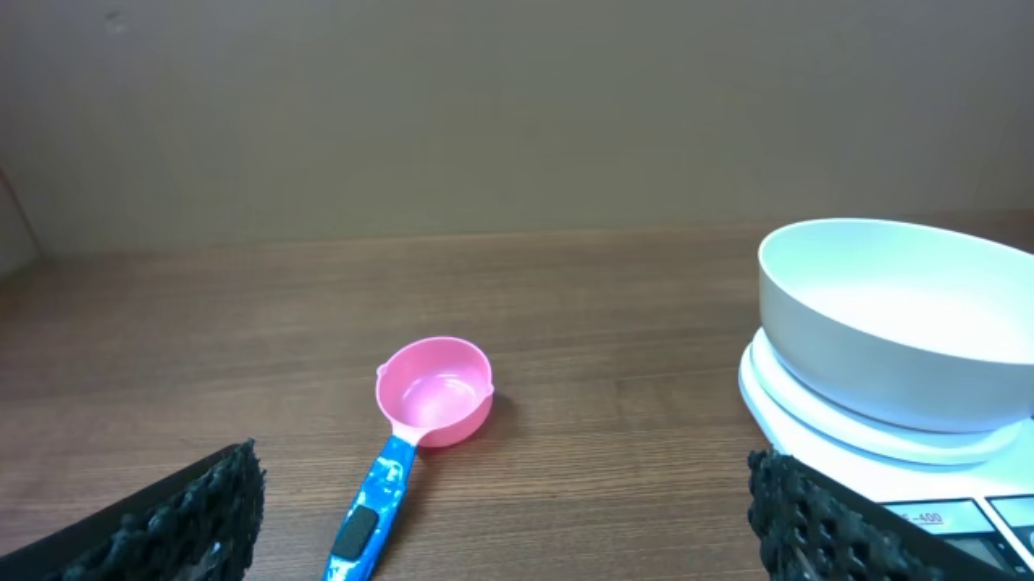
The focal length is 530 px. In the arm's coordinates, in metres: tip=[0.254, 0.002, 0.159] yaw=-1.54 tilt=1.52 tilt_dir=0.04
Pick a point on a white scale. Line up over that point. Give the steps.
White scale: pixel (954, 478)
Going straight down, the gripper lands: below the picture
Offset right in the picture ≈ 0.221 m
Offset up in the picture ≈ 0.122 m
Picture right, in the arm's axes = (cos(yaw), sin(yaw)) = (cos(-1.54), sin(-1.54)) = (0.031, -1.000)
Picture up, in the arm's axes = (-sin(yaw), cos(yaw)) = (1.000, 0.031)
Move = offset right × picture right + offset up × picture up = 0.221 × (0.031, -1.000) + 0.122 × (1.000, 0.031) = (0.129, -0.217) m
New position = tip + move = (0.254, 0.002) + (0.129, -0.217) = (0.383, -0.215) m
Distance to move = √(0.129² + (-0.217)²) = 0.252 m
Lined up to begin with (within 0.02 m)? 0.252 ≥ 0.02, so no
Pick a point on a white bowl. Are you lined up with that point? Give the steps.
White bowl: pixel (899, 299)
Going straight down, the gripper lands: below the picture
Offset right in the picture ≈ 0.259 m
Offset up in the picture ≈ 0.245 m
Picture right, in the arm's axes = (cos(yaw), sin(yaw)) = (cos(-1.54), sin(-1.54)) = (0.031, -1.000)
Picture up, in the arm's axes = (-sin(yaw), cos(yaw)) = (1.000, 0.031)
Move = offset right × picture right + offset up × picture up = 0.259 × (0.031, -1.000) + 0.245 × (1.000, 0.031) = (0.253, -0.251) m
New position = tip + move = (0.254, 0.002) + (0.253, -0.251) = (0.507, -0.249) m
Distance to move = √(0.253² + (-0.251)²) = 0.356 m
Lined up (within 0.02 m)? 0.356 ≥ 0.02, so no
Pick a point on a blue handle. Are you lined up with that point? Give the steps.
Blue handle: pixel (364, 531)
Going straight down, the gripper lands: below the picture
Offset right in the picture ≈ -0.083 m
Offset up in the picture ≈ 0.102 m
Picture right, in the arm's axes = (cos(yaw), sin(yaw)) = (cos(-1.54), sin(-1.54)) = (0.031, -1.000)
Picture up, in the arm's axes = (-sin(yaw), cos(yaw)) = (1.000, 0.031)
Move = offset right × picture right + offset up × picture up = -0.083 × (0.031, -1.000) + 0.102 × (1.000, 0.031) = (0.099, 0.086) m
New position = tip + move = (0.254, 0.002) + (0.099, 0.086) = (0.353, 0.088) m
Distance to move = √(0.099² + 0.086²) = 0.131 m
Lined up (within 0.02 m)? 0.131 ≥ 0.02, so no
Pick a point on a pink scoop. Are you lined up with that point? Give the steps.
Pink scoop: pixel (437, 388)
Going straight down, the gripper lands: below the picture
Offset right in the picture ≈ -0.062 m
Offset up in the picture ≈ 0.213 m
Picture right, in the arm's axes = (cos(yaw), sin(yaw)) = (cos(-1.54), sin(-1.54)) = (0.031, -1.000)
Picture up, in the arm's axes = (-sin(yaw), cos(yaw)) = (1.000, 0.031)
Move = offset right × picture right + offset up × picture up = -0.062 × (0.031, -1.000) + 0.213 × (1.000, 0.031) = (0.211, 0.069) m
New position = tip + move = (0.254, 0.002) + (0.211, 0.069) = (0.465, 0.071) m
Distance to move = √(0.211² + 0.069²) = 0.222 m
Lined up (within 0.02 m)? 0.222 ≥ 0.02, so no
